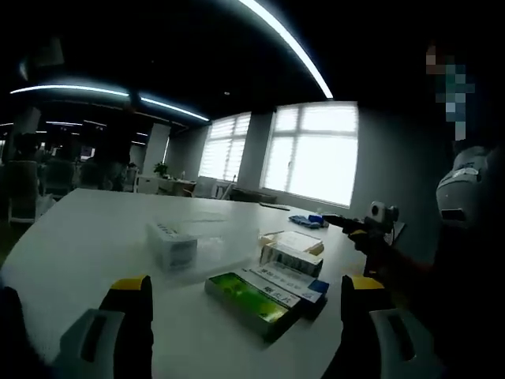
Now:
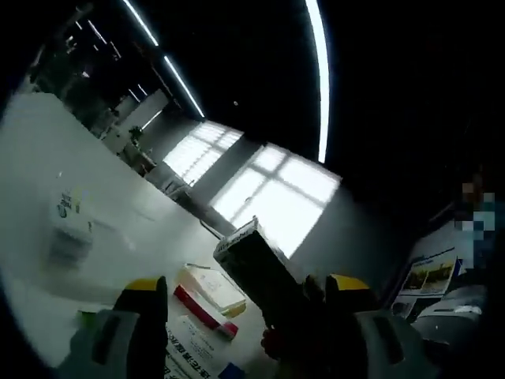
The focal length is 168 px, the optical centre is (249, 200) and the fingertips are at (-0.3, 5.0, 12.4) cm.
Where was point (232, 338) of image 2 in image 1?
[320, 265]
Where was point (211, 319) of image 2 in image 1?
[298, 259]
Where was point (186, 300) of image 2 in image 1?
[274, 254]
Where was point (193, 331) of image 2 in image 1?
[283, 267]
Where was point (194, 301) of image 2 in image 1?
[282, 251]
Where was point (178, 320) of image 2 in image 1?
[272, 263]
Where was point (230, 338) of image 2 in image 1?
[319, 266]
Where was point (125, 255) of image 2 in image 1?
[218, 246]
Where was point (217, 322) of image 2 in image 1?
[304, 260]
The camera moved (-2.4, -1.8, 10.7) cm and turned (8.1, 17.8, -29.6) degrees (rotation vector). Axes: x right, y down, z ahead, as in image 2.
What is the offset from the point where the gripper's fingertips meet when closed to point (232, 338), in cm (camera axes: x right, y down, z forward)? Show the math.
In image 1: (320, 265)
Lens distortion: too large to triangulate
Estimated depth: about 23.2 cm
Right of the camera: about -3.2 cm
Down from the camera: about 25.4 cm
From the fingertips = (right, down, depth) - fingertips = (-3.2, 25.4, 23.2) - (-0.3, 5.0, 12.4) = (-2.9, 20.4, 10.8) cm
Is that point where the fingertips would close? no
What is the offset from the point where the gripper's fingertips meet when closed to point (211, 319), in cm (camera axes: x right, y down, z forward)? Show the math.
In image 1: (298, 259)
Lens distortion: too large to triangulate
Estimated depth: about 24.3 cm
Right of the camera: about -7.0 cm
Down from the camera: about 21.5 cm
From the fingertips = (right, down, depth) - fingertips = (-7.0, 21.5, 24.3) - (-0.3, 5.0, 12.4) = (-6.7, 16.5, 11.9) cm
Is that point where the fingertips would close? no
